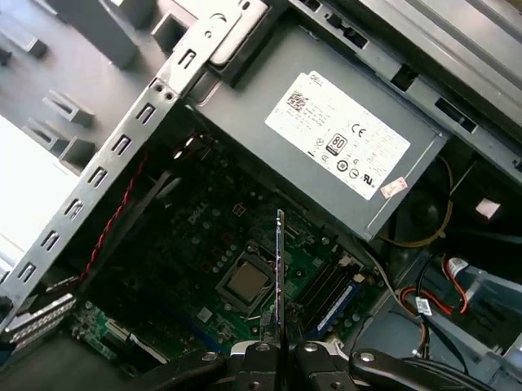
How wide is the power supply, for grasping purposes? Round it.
8 centimetres
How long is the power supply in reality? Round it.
12 centimetres
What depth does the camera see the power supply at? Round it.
19 centimetres
